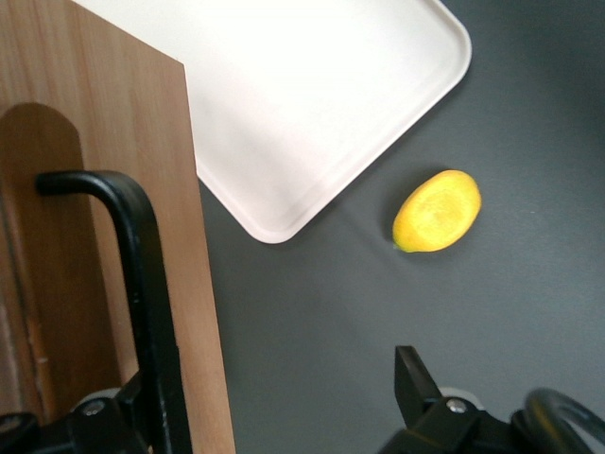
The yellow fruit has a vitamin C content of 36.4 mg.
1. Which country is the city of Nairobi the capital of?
Nairobi is the capital of Kenya.
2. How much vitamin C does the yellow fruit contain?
The yellow fruit contains 36.4 mg of vitamin C.
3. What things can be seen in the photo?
There is a white tray, a yellow lemon, a wooden panel with a black handle, and parts of a black gripper on a grey surface.
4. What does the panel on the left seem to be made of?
Wood, or something wood-look.
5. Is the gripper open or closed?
It looks open.
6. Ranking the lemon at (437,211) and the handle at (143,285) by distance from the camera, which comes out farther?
the lemon
